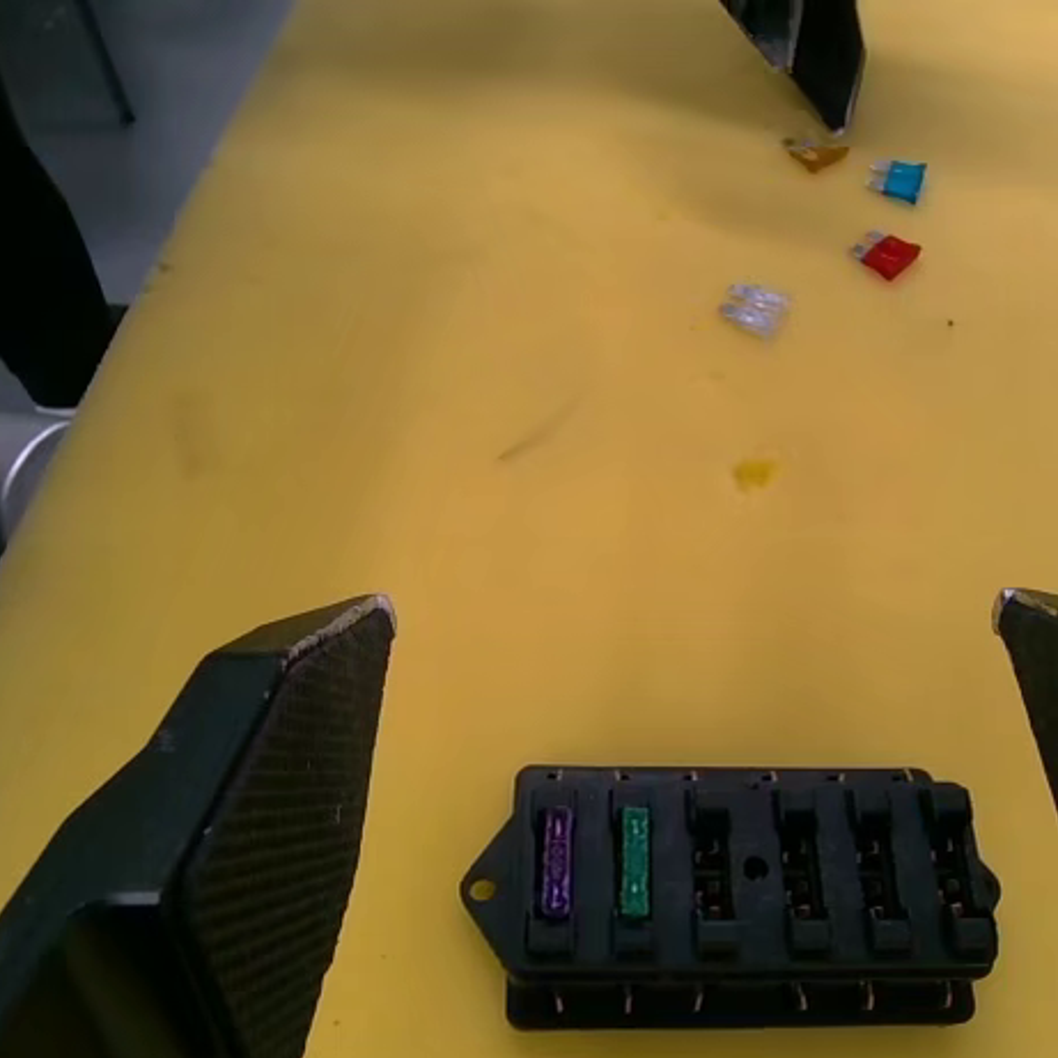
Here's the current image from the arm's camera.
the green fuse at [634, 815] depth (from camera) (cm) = 17
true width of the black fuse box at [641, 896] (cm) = 5
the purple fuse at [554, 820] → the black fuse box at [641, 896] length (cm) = 2
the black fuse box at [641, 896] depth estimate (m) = 0.17
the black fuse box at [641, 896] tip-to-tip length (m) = 0.11
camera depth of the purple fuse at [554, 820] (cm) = 17
